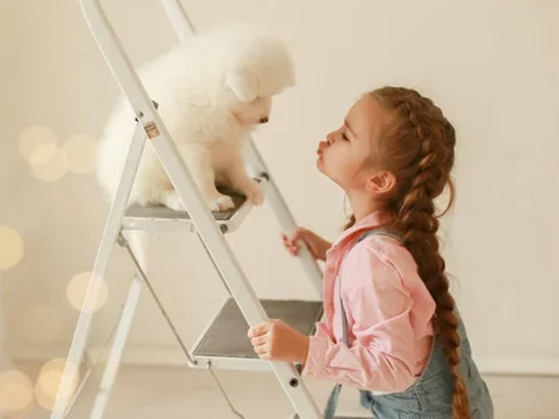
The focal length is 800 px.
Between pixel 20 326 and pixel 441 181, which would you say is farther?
pixel 20 326

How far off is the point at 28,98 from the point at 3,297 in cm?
55

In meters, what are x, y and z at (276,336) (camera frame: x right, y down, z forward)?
(0.00, 0.17, 1.04)

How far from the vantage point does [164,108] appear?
46.5 inches

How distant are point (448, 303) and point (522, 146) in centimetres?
89

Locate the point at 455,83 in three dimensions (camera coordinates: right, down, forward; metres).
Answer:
(0.41, -0.29, 1.89)

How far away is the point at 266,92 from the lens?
3.80 feet

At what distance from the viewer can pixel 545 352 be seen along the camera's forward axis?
81.9 inches

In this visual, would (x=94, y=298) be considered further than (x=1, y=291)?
No

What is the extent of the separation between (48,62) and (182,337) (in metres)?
0.80

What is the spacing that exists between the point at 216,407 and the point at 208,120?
101 cm

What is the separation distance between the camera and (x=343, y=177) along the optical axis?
1174mm

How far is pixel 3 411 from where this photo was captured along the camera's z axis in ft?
6.26

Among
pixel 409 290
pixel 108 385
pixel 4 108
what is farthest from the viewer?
pixel 4 108

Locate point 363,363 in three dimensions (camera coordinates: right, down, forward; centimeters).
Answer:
(11, 20, 105)

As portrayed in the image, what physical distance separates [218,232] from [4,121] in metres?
1.17

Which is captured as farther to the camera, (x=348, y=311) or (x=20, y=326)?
(x=20, y=326)

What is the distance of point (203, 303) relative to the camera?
2.12m

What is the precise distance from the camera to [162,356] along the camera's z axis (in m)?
2.17

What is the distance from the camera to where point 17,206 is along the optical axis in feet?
6.82

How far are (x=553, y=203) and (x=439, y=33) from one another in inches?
19.6

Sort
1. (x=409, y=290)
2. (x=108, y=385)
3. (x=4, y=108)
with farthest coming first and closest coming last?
1. (x=4, y=108)
2. (x=108, y=385)
3. (x=409, y=290)

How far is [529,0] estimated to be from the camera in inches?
72.7
